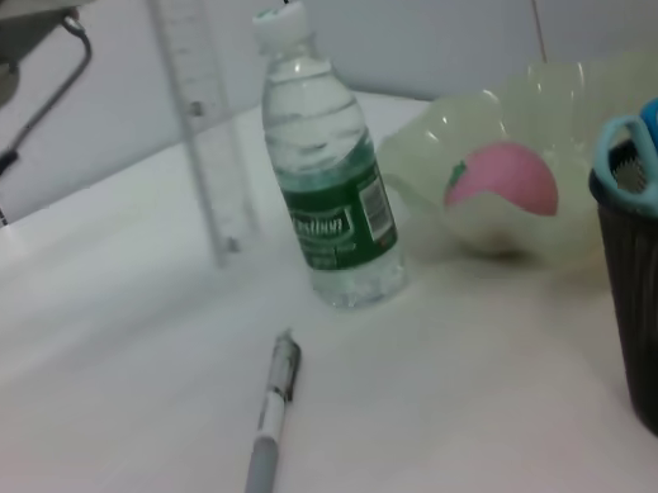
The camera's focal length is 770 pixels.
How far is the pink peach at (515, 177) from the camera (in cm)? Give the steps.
Physical size ≈ 5.2 cm
Edge pixels: (463, 172), (554, 182)
Size in pixels = √((554 − 463)² + (182 − 172)²) = 92 px
Depth = focal length × physical size ÷ size in pixels = 770 × 5.2 ÷ 92 = 43.5 cm
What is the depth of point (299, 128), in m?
0.423
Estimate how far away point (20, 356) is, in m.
0.543
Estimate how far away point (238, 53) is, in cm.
92.3
